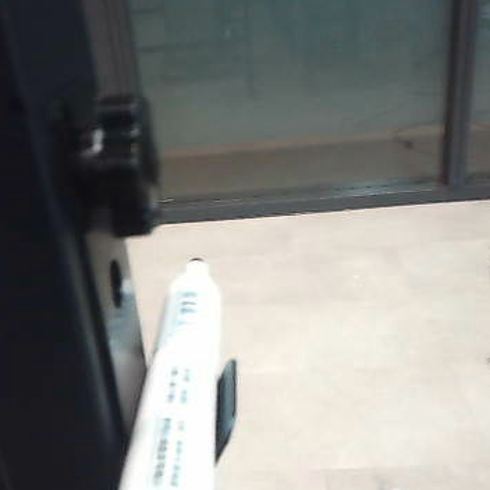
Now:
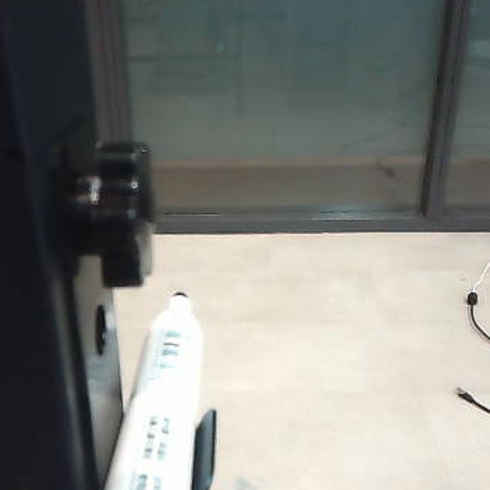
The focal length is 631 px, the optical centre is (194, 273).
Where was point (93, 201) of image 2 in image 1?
[97, 152]
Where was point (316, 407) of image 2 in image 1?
[348, 384]
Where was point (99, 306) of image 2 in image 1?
[113, 261]
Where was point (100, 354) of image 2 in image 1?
[118, 308]
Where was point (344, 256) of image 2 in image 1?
[367, 233]
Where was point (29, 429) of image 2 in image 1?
[55, 377]
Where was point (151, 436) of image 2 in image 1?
[173, 384]
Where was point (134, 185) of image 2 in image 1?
[135, 133]
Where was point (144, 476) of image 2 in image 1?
[168, 419]
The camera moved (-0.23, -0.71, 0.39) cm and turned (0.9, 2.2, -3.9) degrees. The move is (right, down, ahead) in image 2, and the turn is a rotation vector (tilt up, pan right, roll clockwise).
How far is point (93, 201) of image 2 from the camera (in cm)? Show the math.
In image 1: (97, 152)
Lens distortion: small
Without the rotation = (97, 152) rotated by (-0.9, -2.2, 3.9) degrees = (81, 154)
Shift in y = 154 - 201 = -47 px
Pixels from centre = 154 - 273 = -119 px
Depth = (focal length * move down - pixels from centre * move ahead) / shift = (631 * (-0.71) - (-119) * 0.39) / (-47) = (-448.01 - (-46.41)) / (-47) = -401.6 / (-47) = 8.5 cm
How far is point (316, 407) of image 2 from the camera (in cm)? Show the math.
In image 1: (348, 384)
Lens distortion: small
Without the rotation = (348, 384) rotated by (-0.9, -2.2, 3.9) degrees = (315, 403)
Shift in y = 403 - 407 = -4 px, too small to triangulate
Depth: about 140.6 cm
